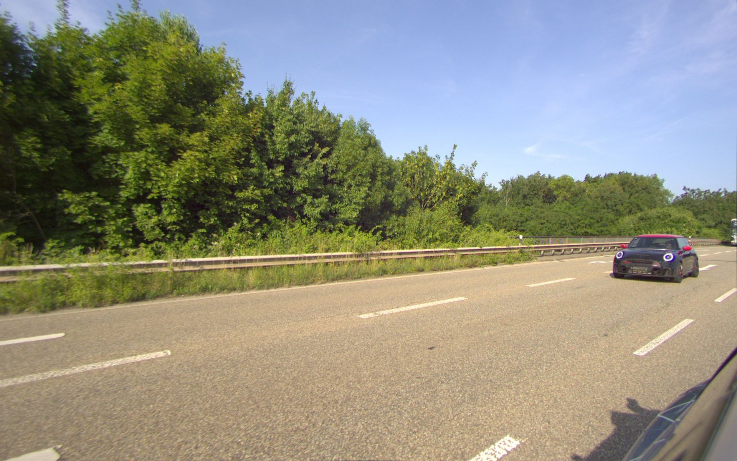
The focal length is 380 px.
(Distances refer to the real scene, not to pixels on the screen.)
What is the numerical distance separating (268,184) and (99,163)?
473cm

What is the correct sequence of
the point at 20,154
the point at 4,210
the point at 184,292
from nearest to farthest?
the point at 184,292, the point at 20,154, the point at 4,210

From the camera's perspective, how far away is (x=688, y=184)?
256 ft

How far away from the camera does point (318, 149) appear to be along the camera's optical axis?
14.9 metres

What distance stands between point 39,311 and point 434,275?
9691mm

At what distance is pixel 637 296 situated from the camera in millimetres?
8510

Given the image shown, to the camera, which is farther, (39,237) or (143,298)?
(39,237)

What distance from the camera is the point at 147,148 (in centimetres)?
1051

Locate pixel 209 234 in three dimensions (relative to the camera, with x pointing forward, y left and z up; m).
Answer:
(11.91, 4.83, -0.25)

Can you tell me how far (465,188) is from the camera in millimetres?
22366

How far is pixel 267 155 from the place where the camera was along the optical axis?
44.0ft

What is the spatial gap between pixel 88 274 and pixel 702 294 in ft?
44.0

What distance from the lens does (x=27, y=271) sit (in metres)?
7.16

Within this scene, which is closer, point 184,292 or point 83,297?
point 83,297

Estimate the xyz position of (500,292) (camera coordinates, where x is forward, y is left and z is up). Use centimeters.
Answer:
(896, -322, -150)

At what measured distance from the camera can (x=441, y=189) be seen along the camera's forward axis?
2012 centimetres

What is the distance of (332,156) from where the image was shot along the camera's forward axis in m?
15.1

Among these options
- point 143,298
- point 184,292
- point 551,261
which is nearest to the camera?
point 143,298

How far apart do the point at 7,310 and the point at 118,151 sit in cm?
572

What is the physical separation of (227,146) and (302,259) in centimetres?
412

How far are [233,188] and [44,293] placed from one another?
654cm

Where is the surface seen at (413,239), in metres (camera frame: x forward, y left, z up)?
(15.67, -2.05, -0.53)
